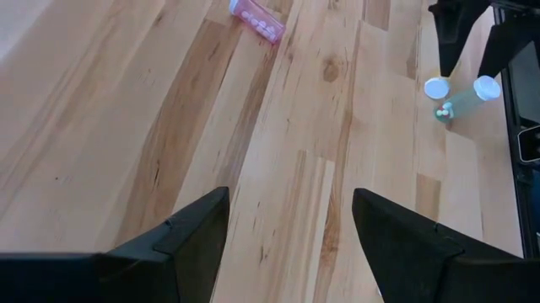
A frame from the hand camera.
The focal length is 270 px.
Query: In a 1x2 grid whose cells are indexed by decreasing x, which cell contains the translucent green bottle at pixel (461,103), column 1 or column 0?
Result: column 0
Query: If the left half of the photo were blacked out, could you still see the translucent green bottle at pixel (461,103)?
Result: yes
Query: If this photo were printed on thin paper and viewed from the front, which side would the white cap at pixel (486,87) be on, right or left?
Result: right
